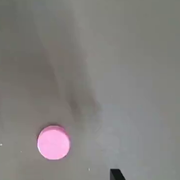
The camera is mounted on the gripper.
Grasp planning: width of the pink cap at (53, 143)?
approx. 3.9 centimeters

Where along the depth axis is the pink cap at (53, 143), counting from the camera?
approx. 22.4 centimeters

